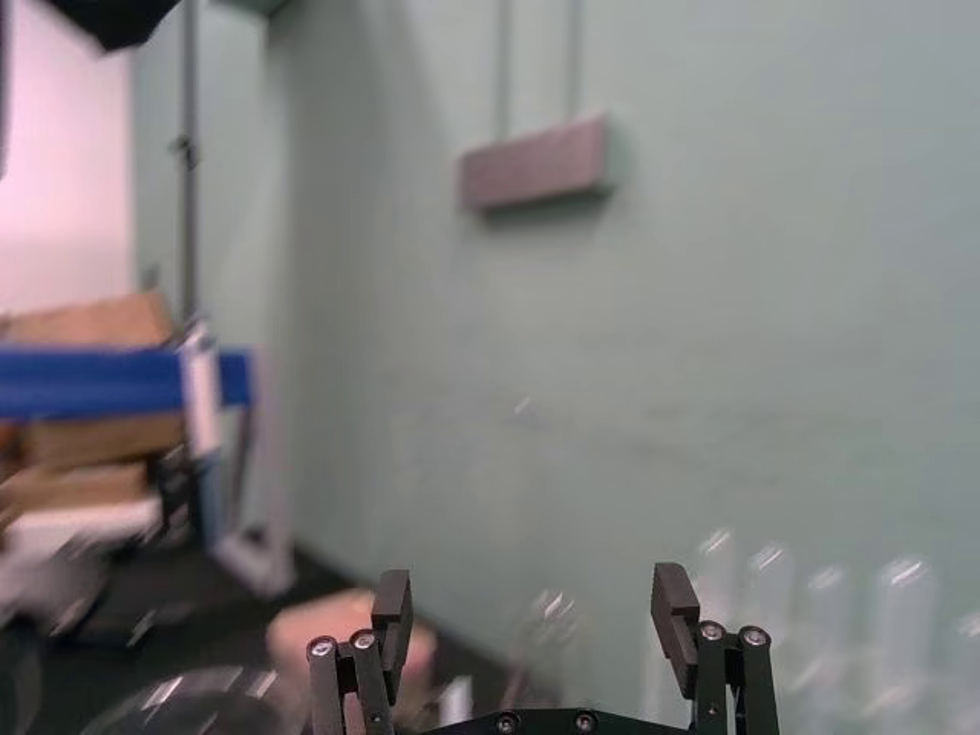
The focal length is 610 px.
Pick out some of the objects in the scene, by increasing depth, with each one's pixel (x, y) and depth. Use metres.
- clear plastic bottle: [902, 619]; 0.204 m
- clear plastic bottle: [824, 631]; 0.228 m
- pink object: [339, 616]; 0.519 m
- blue metal frame: [35, 383]; 0.546 m
- pink electrical box: [570, 160]; 0.771 m
- cardboard box: [32, 489]; 1.549 m
- cardboard box: [130, 320]; 1.678 m

